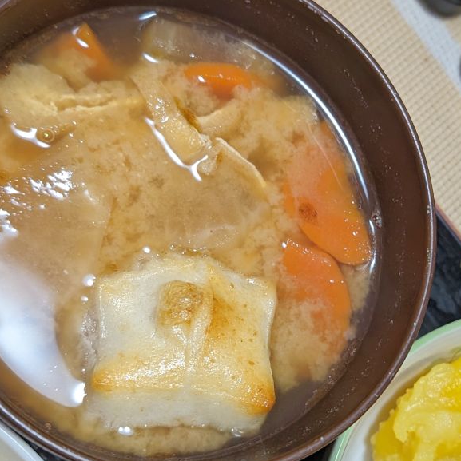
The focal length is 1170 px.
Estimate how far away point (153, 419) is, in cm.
25.2
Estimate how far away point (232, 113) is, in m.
0.271
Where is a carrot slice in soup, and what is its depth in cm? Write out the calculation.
Location: (326, 200)
Edge pixels: (304, 143), (351, 266)
Apparent size = sqrt((351 - 304)^2 + (266 - 143)^2) = 132 px
True size ≈ 3.1 cm
Distance = focal length * true size / apparent size = 1170 * 3.1 / 132 = 27.5 cm
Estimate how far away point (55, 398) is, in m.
0.250
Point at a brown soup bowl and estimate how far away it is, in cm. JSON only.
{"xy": [283, 40], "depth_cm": 27.1}
